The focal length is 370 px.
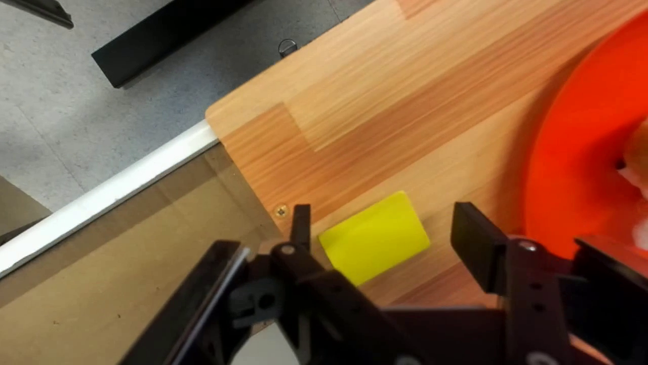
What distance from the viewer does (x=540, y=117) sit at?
18.8 cm

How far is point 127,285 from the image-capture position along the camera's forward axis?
28.2 cm

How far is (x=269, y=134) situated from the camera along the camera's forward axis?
0.180 meters

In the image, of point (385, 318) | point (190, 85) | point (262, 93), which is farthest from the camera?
point (190, 85)

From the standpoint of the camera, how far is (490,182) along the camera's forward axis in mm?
195

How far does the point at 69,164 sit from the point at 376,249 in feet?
2.435

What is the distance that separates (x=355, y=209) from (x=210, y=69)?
2.003ft

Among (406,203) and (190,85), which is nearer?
(406,203)

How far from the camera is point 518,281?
9.7 centimetres

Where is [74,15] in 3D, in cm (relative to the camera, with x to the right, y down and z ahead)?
(-45.4, -30.5, 67.6)

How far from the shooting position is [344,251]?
19.0 cm

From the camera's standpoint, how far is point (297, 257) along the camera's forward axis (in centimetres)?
11.7

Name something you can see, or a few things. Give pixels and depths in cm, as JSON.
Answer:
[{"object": "yellow block", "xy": [374, 238], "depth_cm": 19.0}]

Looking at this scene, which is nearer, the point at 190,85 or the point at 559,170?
the point at 559,170

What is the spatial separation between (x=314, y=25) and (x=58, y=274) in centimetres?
59.7

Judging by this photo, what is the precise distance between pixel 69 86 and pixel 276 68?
2.319 ft

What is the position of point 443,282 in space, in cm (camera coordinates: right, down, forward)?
(6.6, 5.4, 20.5)

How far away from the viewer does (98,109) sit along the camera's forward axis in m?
0.705
